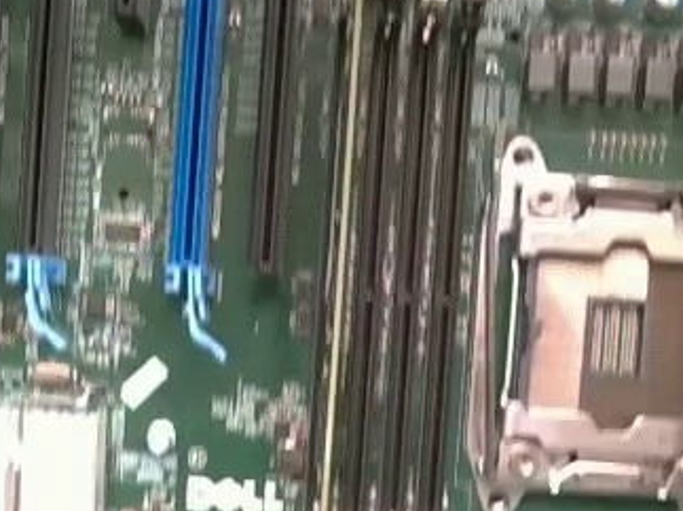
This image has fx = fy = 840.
* **camera depth of the spot at pixel (290, 34) (inches):** 8.9
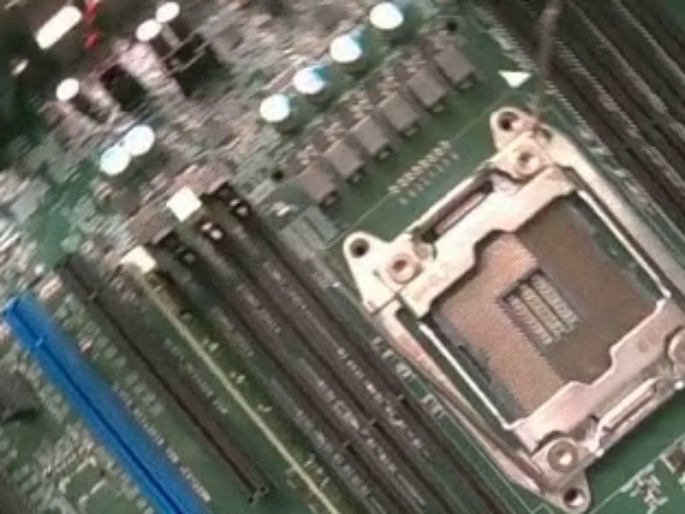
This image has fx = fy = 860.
* **camera depth of the spot at pixel (230, 453) (inches):** 9.5
